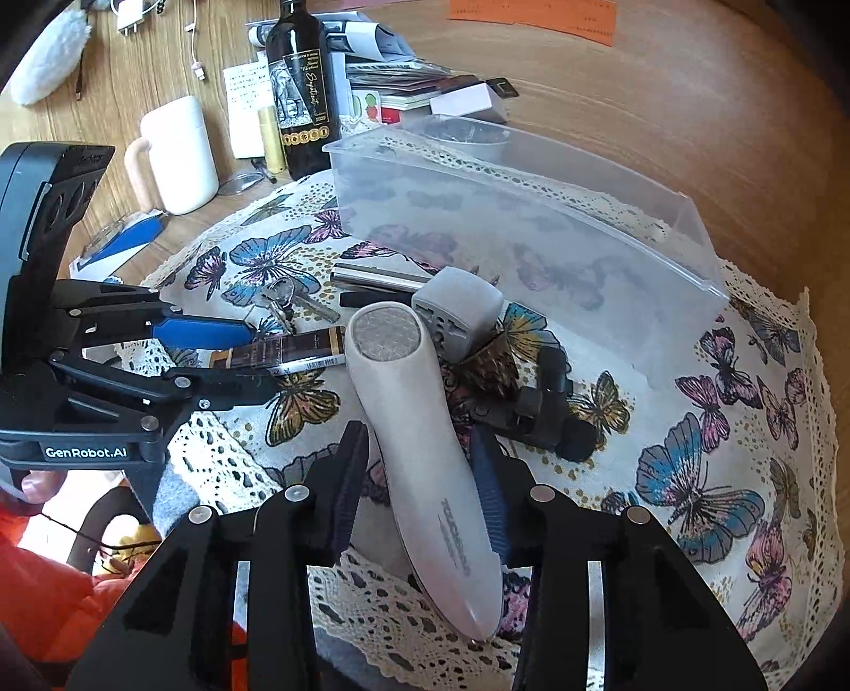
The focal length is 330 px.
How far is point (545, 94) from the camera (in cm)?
27.8
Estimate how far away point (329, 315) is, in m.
0.187
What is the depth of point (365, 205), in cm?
20.6
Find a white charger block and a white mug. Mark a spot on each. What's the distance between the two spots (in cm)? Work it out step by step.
White charger block: pixel (458, 308), depth ≈ 14.5 cm
White mug: pixel (175, 140), depth ≈ 24.1 cm
Gap across the image ≈ 37.5 cm
Depth gap = 24.1 − 14.5 = 9.6 cm
Straight-line distance = √(gap across the image² + depth gap²) = √(37.5² + 9.6²) = 38.7 cm
